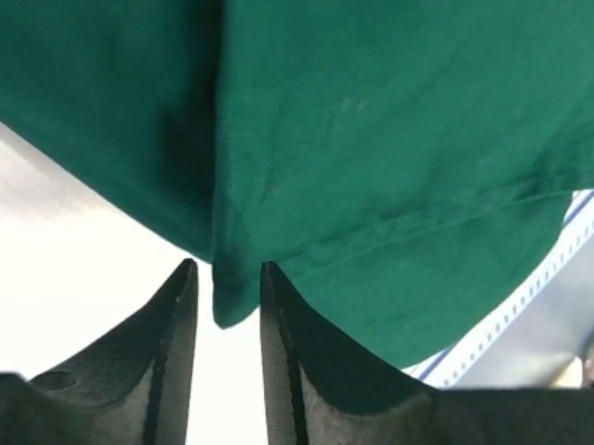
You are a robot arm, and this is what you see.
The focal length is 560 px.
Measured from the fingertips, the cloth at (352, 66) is seventy-four millimetres away.
